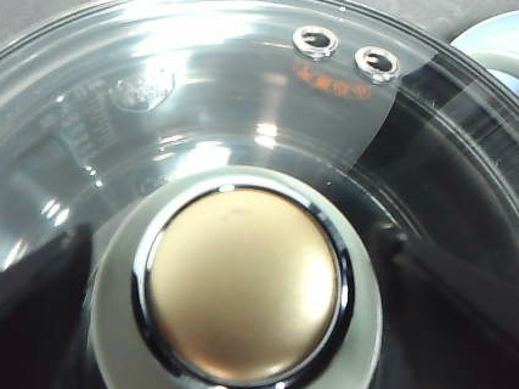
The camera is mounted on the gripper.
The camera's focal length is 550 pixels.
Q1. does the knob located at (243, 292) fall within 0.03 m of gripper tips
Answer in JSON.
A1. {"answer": true}

